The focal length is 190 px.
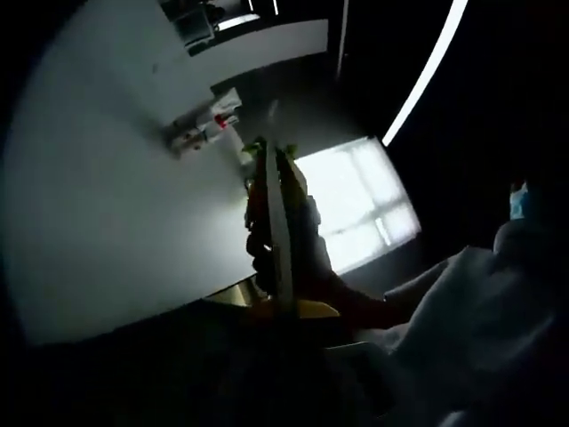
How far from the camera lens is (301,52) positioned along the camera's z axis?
224.4 cm

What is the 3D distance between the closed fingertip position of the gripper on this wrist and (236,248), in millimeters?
440

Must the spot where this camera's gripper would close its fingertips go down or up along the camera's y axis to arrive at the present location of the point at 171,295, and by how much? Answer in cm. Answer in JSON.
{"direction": "down", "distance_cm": 6.2}

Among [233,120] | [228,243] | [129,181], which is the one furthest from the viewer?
[228,243]

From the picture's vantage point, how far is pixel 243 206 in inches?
32.18

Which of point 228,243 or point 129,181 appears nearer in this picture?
point 129,181

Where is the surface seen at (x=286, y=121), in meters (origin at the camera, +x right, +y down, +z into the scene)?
(-0.023, -1.509, 2.832)

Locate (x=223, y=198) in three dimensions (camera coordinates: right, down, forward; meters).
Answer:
(-0.216, -0.050, 0.604)

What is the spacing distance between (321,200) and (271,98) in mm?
2036

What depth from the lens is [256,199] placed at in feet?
0.54

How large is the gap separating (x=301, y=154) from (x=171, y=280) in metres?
2.73

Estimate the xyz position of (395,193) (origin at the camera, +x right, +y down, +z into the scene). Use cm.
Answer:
(165.9, -31.3, 257.9)

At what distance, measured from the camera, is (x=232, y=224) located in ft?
1.94

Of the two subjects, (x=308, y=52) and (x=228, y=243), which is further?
(x=308, y=52)

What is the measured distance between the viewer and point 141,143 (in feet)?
0.78

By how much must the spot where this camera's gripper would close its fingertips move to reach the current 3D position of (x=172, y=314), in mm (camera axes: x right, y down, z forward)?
(-150, 82, 63)

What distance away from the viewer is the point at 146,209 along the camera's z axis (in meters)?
0.22

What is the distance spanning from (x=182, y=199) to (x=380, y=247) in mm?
2668

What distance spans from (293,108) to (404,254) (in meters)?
2.98

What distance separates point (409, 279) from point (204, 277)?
2.98 metres

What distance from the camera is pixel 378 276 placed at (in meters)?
2.37

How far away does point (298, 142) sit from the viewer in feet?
9.09

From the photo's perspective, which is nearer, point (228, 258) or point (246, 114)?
point (228, 258)

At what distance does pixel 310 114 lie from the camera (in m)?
2.85

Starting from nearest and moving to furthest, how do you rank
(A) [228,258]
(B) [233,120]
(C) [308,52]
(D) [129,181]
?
(D) [129,181]
(B) [233,120]
(A) [228,258]
(C) [308,52]

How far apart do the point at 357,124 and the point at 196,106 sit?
2.91 meters

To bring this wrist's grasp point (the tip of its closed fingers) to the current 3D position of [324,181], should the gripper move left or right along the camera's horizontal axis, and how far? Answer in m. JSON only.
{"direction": "right", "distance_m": 0.522}
